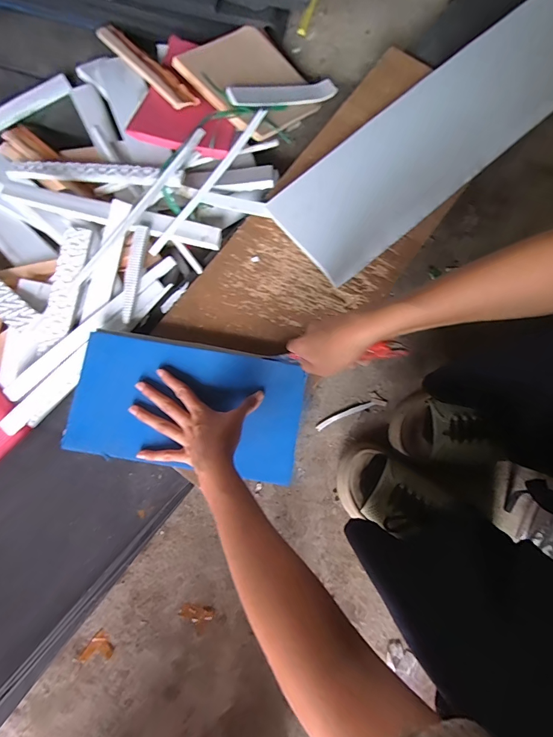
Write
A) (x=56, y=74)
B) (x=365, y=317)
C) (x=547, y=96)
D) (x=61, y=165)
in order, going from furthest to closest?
(x=547, y=96) > (x=56, y=74) > (x=61, y=165) > (x=365, y=317)

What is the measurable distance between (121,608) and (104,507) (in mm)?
152

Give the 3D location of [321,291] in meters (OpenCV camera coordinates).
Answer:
(0.063, -0.109, 0.514)

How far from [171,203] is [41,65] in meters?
0.404

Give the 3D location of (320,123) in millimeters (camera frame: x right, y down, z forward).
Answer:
(75, -419, 623)

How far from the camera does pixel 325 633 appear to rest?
0.710 feet

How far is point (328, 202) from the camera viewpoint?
1.667 ft

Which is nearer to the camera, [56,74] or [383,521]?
[383,521]

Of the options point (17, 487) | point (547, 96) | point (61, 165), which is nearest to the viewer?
point (17, 487)

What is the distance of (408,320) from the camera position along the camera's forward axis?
1.036 feet

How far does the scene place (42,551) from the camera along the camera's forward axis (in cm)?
46.7

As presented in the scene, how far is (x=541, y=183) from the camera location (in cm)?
60.4

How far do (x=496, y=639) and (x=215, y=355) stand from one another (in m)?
0.449

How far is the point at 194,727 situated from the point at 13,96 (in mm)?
994

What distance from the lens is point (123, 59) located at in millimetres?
581

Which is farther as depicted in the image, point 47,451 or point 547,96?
point 547,96

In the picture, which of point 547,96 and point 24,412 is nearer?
point 24,412

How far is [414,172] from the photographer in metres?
0.508

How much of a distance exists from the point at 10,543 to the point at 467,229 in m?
0.805

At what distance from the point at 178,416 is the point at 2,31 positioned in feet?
2.542

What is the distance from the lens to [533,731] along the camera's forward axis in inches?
13.38

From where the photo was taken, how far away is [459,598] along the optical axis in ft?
1.371

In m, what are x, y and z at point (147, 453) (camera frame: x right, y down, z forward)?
(-0.157, 0.103, 0.444)
